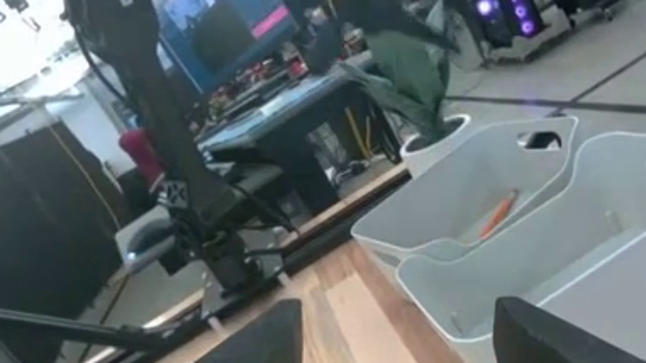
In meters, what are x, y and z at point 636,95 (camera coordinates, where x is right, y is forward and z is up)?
(1.621, 2.807, 0.442)

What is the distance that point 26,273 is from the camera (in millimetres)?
3968

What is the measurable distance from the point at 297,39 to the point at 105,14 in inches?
20.29

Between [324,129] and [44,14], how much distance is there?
151.55 inches

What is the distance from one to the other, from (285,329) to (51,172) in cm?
475.8

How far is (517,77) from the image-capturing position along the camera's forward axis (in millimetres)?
4237

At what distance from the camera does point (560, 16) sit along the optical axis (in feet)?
14.72

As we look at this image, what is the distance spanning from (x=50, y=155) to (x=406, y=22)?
14.867 ft

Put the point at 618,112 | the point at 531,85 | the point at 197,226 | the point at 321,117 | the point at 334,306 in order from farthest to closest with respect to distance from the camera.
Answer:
1. the point at 531,85
2. the point at 618,112
3. the point at 321,117
4. the point at 197,226
5. the point at 334,306

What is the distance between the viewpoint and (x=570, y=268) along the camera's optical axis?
0.41 m

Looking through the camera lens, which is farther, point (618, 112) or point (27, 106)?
point (27, 106)

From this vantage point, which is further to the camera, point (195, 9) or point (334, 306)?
point (195, 9)

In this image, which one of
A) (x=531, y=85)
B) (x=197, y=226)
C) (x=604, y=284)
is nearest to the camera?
(x=604, y=284)

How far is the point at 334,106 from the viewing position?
1.20m

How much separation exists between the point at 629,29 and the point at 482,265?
159.61 inches

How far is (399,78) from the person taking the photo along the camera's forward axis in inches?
25.14

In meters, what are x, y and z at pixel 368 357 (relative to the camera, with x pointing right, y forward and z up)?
(0.040, 0.463, -0.151)

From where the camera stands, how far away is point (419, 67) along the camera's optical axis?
2.048 ft

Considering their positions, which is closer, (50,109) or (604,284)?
(604,284)

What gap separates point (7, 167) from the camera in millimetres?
4126

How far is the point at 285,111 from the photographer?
1173 mm

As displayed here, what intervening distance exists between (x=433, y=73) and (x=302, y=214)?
1.993 feet

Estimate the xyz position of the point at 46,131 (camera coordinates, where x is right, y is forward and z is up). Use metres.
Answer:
(-2.152, 4.418, 0.384)
